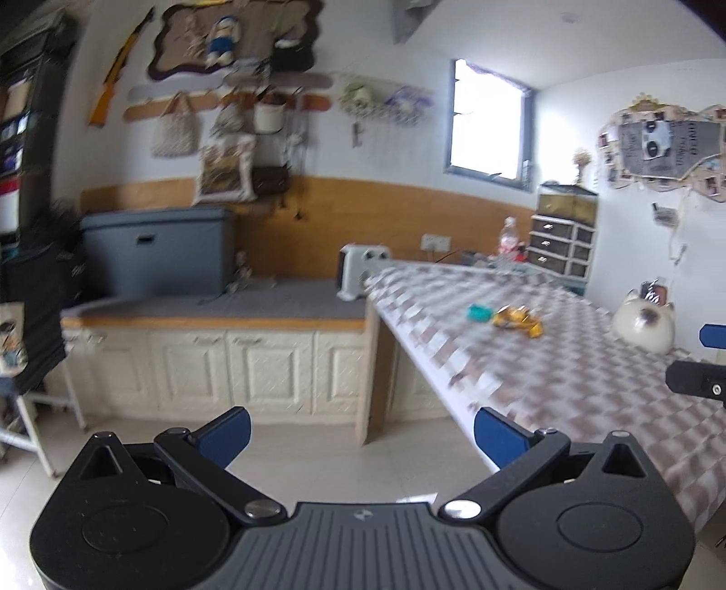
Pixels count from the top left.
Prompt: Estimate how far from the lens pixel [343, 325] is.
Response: Around 1.27 meters

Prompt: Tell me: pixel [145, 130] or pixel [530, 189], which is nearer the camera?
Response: Pixel [145, 130]

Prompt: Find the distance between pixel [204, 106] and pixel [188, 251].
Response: Around 0.85 meters

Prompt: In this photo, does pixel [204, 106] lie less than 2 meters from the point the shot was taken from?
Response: Yes

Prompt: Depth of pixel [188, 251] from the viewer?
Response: Around 1.27 meters

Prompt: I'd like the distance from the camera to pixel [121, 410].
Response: Around 1.26 meters

